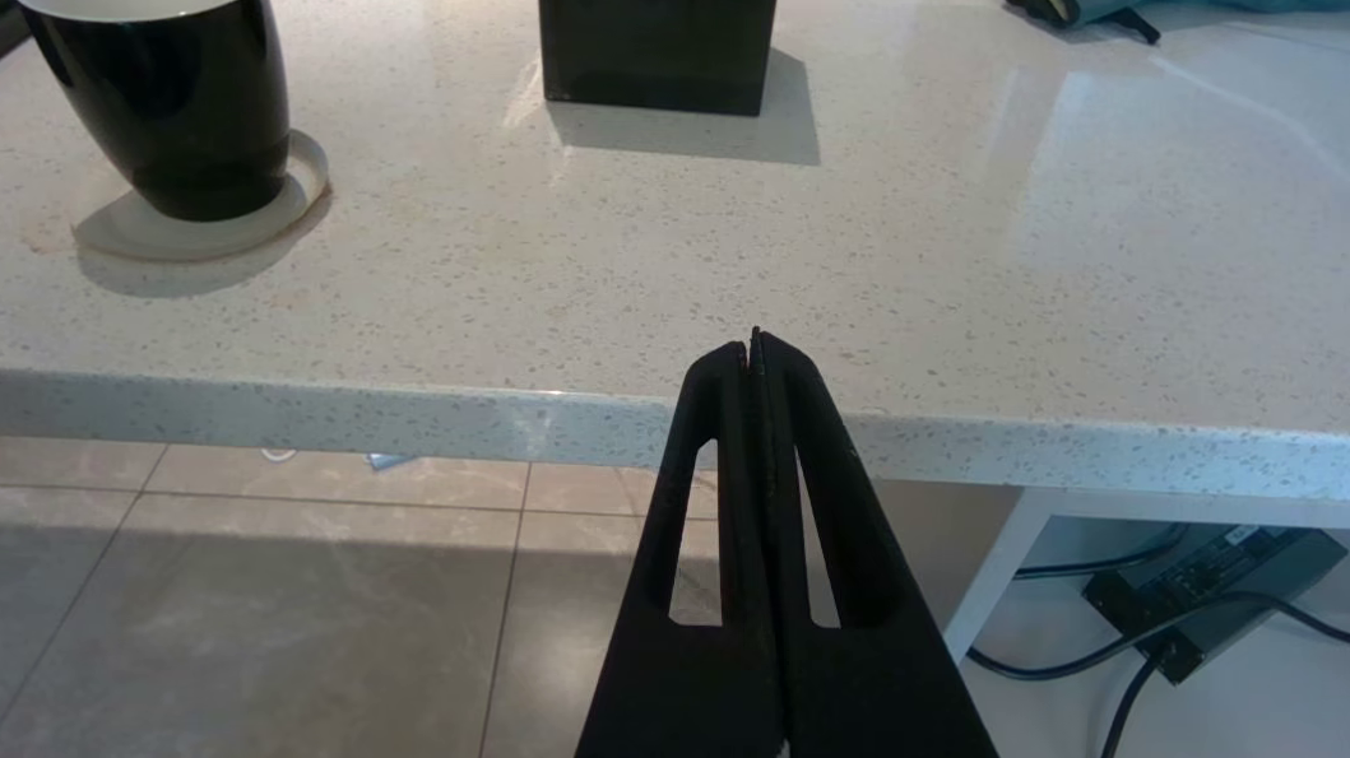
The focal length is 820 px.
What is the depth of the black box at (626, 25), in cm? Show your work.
Physical span ≈ 12.4 cm
Edge pixels: (541, 25), (771, 25)
Apparent span = 771 − 541 = 230 px
Depth = focal length × physical span / apparent span = 820 × 12.4 / 230 = 44.2 cm
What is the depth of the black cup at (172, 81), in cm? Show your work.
Physical span ≈ 8.3 cm
Edge pixels: (72, 106), (280, 55)
Apparent span = √((280 − 72)² + (106 − 55)²) = 214 px
Depth = focal length × physical span / apparent span = 820 × 8.3 / 214 = 31.8 cm
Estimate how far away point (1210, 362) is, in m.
0.340
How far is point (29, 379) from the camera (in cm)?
29.8
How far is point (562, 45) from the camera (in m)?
0.448
